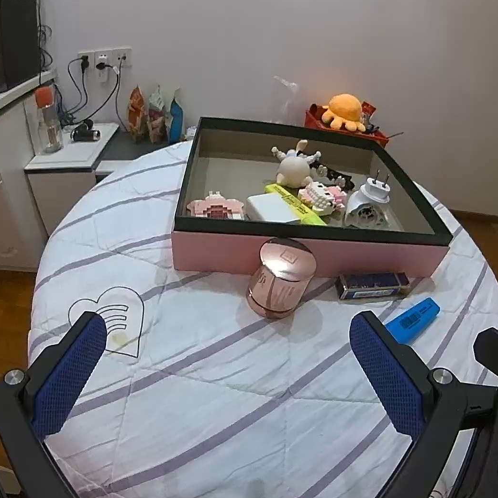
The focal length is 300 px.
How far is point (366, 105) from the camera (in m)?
1.176
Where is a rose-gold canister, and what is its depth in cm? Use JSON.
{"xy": [279, 282], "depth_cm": 20.7}
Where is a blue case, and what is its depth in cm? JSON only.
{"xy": [419, 316], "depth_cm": 22.1}
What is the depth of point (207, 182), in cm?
37.2
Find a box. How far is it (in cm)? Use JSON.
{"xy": [231, 160], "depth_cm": 42.0}
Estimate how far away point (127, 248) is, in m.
0.275
